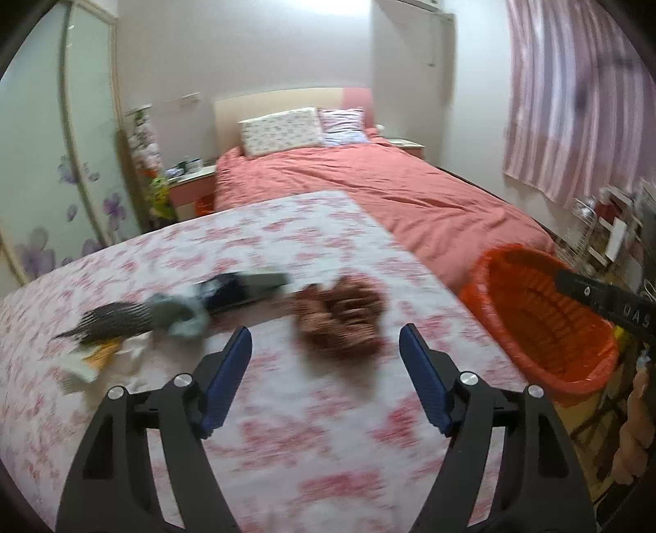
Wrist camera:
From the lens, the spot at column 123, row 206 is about 1.5 meters away.
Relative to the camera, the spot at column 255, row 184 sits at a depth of 1.3 meters.
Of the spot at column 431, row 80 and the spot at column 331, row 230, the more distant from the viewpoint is the spot at column 431, row 80.
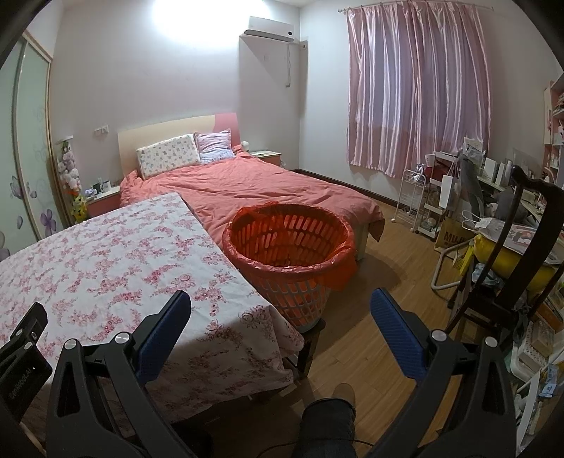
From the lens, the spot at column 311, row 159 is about 3.2 meters away.
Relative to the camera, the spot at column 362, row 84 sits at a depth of 2.1 meters.
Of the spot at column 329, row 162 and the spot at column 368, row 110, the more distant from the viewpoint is the spot at column 329, row 162.
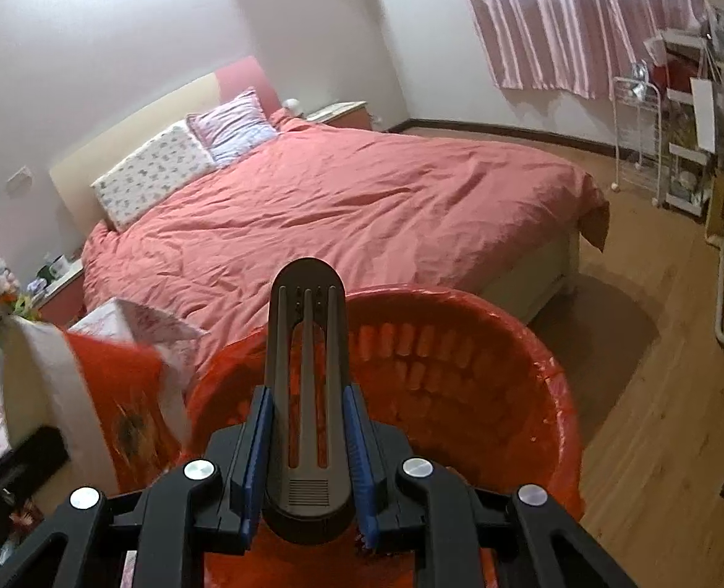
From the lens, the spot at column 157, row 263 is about 1.2 meters away.
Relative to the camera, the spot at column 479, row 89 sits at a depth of 2.3 meters.
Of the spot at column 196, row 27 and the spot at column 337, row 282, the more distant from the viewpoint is the spot at column 196, row 27.
